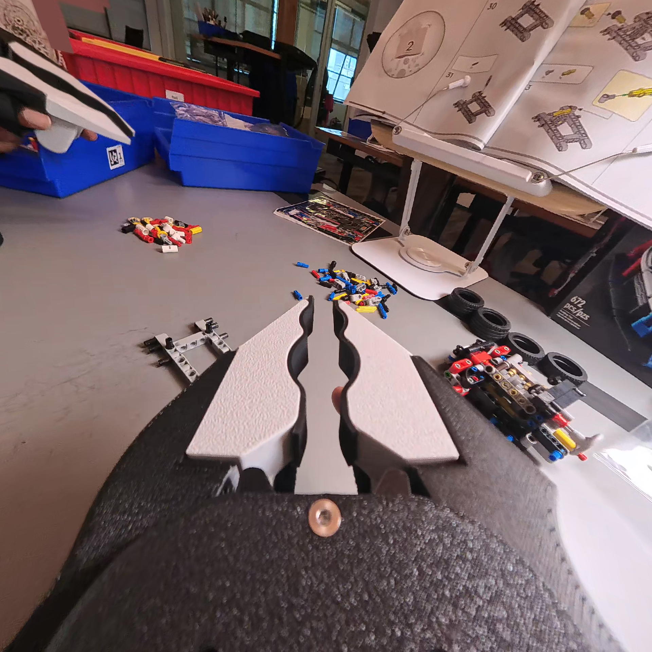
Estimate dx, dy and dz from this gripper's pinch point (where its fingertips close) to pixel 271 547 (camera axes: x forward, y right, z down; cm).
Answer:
(-10.7, -0.9, 5.1)

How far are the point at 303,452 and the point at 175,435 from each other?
12.3 cm

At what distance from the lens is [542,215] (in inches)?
48.54

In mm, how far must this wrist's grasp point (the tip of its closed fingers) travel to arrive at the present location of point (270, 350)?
64

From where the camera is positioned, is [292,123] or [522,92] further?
[292,123]

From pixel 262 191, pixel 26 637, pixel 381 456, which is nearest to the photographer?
pixel 26 637

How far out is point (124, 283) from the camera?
0.27 meters

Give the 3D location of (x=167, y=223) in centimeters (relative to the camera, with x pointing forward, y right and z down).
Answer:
(36.9, -21.4, -13.9)

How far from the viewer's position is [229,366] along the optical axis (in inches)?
3.49

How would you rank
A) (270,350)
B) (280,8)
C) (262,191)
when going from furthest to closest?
(280,8) → (262,191) → (270,350)

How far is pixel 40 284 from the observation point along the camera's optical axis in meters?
0.24

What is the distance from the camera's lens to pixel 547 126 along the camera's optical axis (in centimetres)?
28.4

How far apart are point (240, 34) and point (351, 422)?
387.5cm

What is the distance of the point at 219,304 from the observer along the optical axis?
0.904 ft

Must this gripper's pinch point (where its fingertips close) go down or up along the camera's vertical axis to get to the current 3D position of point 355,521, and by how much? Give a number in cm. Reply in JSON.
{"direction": "down", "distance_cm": 5.0}

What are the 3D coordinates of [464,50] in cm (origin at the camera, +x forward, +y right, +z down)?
(34.3, 17.4, -34.6)

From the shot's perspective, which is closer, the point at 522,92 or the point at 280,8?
the point at 522,92

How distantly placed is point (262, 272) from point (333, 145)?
7.217 ft

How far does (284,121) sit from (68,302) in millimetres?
3943

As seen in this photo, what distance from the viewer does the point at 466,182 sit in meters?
1.43

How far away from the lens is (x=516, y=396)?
8.77 inches

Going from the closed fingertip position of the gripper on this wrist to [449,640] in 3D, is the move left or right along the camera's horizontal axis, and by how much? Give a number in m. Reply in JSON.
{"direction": "right", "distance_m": 0.017}

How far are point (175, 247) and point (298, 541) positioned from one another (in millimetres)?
353

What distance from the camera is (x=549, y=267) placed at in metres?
2.00

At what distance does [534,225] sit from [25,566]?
1.78m

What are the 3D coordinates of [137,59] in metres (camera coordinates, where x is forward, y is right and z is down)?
(0.582, -0.402, -0.566)

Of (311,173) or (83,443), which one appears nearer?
(83,443)
